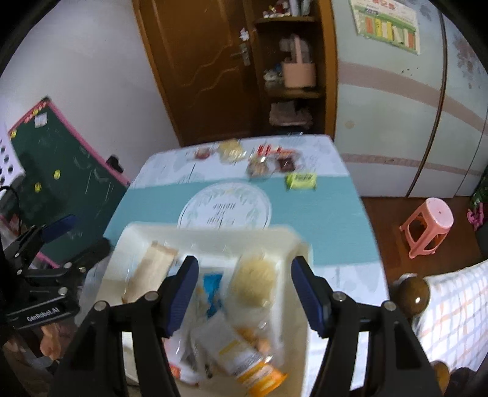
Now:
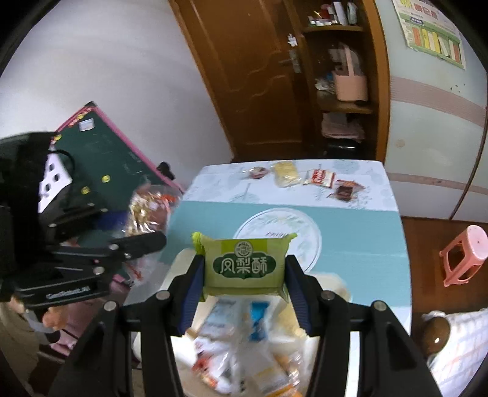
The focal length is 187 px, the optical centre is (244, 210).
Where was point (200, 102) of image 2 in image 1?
[150, 98]
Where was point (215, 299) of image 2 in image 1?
[164, 274]
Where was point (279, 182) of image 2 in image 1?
[225, 158]
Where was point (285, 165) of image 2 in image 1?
[230, 143]
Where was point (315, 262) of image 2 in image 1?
[267, 226]
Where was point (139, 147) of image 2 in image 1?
[90, 143]
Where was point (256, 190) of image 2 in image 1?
[202, 169]
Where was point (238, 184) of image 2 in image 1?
[184, 166]
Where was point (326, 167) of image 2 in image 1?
[271, 142]
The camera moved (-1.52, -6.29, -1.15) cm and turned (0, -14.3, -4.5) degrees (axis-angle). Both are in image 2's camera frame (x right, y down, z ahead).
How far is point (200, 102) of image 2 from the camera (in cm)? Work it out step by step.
In image 1: (150, 98)
Lens distortion: too large to triangulate
Depth by eye ≈ 133.7 cm
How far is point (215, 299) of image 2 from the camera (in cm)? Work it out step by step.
In image 1: (164, 274)
Lens distortion: too large to triangulate
Depth by eye ≈ 29.6 cm
